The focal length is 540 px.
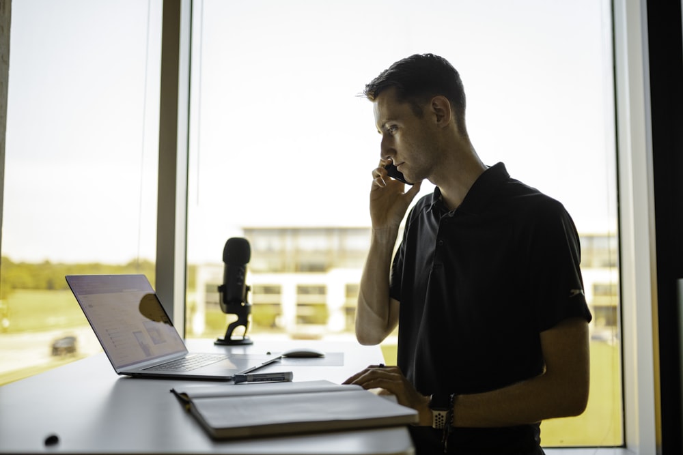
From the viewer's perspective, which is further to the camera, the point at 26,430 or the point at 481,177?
the point at 481,177

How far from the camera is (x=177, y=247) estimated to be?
89.9 inches

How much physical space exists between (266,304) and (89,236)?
0.84m

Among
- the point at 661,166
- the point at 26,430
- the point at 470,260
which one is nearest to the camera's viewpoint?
the point at 26,430

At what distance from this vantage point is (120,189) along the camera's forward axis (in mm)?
2129

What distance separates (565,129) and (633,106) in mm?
284

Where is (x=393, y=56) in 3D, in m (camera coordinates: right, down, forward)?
(0.23, -0.78, 2.46)

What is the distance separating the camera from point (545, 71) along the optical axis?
8.01 ft

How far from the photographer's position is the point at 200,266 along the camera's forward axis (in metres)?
2.45

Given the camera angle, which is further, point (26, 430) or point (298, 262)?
point (298, 262)

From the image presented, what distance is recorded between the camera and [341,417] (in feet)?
2.56

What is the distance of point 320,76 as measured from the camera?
2.48 m

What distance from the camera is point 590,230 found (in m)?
2.39

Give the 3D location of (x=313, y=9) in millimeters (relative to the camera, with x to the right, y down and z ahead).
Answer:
(-132, -1015, 2510)

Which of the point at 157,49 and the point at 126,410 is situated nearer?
the point at 126,410

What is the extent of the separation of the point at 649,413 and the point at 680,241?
0.73 m

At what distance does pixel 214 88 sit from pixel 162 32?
0.33 meters

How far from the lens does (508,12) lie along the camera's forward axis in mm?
2461

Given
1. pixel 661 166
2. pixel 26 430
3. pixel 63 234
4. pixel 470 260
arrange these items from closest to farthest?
pixel 26 430 → pixel 470 260 → pixel 63 234 → pixel 661 166

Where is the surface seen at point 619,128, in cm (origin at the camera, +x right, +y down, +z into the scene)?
(124, -44, 241)

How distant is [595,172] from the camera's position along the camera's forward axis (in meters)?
2.40

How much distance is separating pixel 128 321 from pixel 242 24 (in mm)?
1621

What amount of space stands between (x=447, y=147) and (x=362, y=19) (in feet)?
3.83
